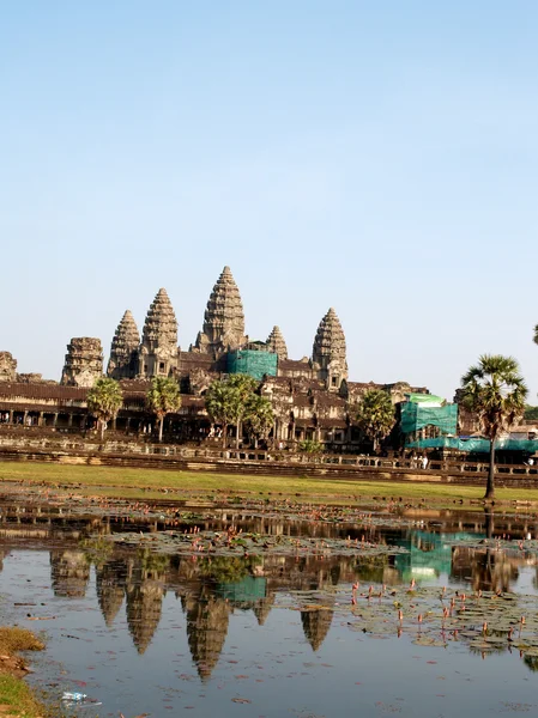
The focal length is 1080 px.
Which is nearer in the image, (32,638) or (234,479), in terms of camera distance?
(32,638)

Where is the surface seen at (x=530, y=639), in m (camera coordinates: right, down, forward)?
(5.14, 5.53, 21.22)

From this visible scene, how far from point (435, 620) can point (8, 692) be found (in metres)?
10.6

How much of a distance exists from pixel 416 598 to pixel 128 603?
7.02 meters

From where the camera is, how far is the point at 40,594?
23.4m

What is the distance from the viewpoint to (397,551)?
35844 mm

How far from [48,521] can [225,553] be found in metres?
8.69

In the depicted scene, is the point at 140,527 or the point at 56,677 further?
the point at 140,527

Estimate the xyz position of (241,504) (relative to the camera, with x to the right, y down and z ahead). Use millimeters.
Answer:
(-1347, 7114, 52656)

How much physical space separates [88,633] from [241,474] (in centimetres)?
5798

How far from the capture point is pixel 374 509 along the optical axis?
55.6 m

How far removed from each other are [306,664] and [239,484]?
156 ft

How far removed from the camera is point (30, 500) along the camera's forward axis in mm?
44906

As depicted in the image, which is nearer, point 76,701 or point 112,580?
point 76,701

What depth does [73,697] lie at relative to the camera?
52.2ft

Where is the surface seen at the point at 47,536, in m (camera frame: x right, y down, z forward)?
(-6.81, 5.46, 33.09)

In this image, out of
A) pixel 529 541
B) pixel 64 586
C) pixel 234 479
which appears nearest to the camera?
pixel 64 586

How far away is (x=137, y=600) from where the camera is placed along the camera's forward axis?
77.1 ft

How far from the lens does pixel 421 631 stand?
2177 centimetres

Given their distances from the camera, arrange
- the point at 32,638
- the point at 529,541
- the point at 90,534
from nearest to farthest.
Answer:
the point at 32,638 < the point at 90,534 < the point at 529,541

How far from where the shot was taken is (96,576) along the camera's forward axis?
26203 mm

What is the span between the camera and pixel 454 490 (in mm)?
76188

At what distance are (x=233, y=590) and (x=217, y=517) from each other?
1868 cm
